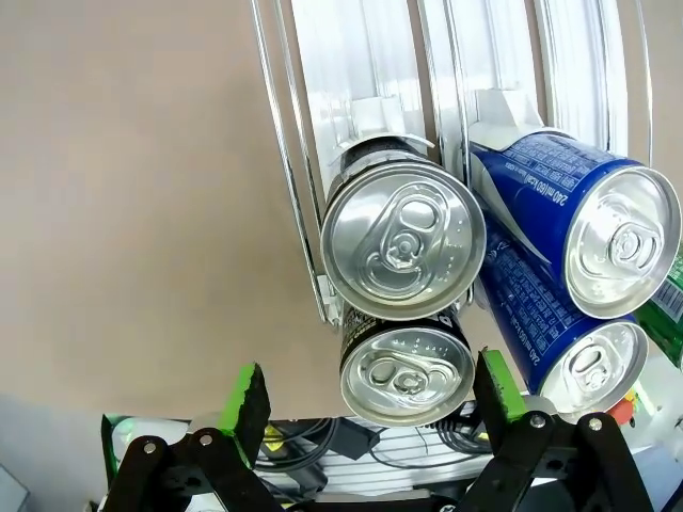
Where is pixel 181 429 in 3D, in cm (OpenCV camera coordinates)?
(-23.6, 25.1, 50.3)

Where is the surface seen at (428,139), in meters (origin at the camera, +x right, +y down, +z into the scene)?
(0.052, -0.072, 0.217)

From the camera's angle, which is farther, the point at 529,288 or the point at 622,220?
the point at 529,288

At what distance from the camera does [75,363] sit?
31.1 cm

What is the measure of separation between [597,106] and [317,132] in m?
0.183

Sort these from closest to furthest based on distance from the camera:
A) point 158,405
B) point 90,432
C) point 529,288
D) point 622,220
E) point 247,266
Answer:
point 622,220 → point 529,288 → point 247,266 → point 158,405 → point 90,432

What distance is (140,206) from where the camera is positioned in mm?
242

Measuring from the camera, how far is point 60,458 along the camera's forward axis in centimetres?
190.8

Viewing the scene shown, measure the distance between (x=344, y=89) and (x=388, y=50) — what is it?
34 millimetres

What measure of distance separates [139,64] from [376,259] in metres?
0.205

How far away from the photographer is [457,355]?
5.37 inches

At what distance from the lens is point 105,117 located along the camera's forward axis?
21.5 centimetres

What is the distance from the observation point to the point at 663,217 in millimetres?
94

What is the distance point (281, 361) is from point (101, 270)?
0.162 metres

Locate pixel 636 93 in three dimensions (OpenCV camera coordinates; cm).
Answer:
(21.0, -11.8, 19.7)

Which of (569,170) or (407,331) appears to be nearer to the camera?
(569,170)

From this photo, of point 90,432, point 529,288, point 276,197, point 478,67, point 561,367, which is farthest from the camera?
point 90,432

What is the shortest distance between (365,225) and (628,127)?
0.232 meters

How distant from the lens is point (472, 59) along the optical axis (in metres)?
0.194

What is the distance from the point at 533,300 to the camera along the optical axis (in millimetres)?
143

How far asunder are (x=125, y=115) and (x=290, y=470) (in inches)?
20.32

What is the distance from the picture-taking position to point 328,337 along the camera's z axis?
0.283 metres

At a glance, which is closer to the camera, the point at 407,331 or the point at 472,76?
the point at 407,331
